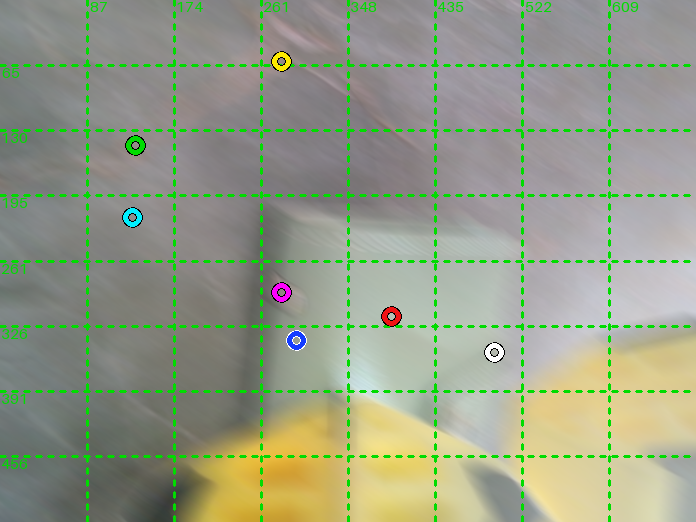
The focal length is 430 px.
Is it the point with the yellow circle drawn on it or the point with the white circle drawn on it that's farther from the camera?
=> The point with the white circle drawn on it
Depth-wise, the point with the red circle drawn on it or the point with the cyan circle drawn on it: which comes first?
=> The point with the cyan circle drawn on it
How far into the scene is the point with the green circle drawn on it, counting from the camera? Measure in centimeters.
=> 7.0 centimetres
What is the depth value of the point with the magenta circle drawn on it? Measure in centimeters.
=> 8.3 centimetres
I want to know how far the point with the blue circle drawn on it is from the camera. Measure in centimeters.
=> 8.5 centimetres
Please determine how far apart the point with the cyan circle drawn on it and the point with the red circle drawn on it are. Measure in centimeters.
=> 5.5 centimetres
